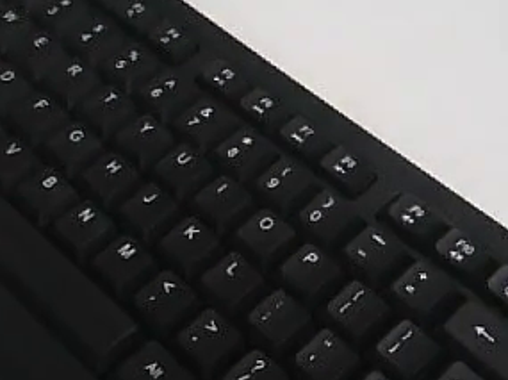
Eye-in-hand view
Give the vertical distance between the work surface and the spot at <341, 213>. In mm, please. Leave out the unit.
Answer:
22
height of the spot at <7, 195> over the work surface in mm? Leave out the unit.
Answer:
19
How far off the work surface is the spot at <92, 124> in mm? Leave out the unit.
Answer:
20
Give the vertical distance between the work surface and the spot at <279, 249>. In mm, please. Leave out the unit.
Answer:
21
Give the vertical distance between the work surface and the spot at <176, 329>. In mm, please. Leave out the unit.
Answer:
19
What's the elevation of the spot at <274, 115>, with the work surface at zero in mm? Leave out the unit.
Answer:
23
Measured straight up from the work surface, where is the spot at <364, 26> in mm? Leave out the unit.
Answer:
0
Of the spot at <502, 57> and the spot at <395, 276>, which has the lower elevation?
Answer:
spot at <502, 57>
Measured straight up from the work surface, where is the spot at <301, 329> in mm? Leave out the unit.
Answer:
21
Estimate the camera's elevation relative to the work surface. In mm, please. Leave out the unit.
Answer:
245
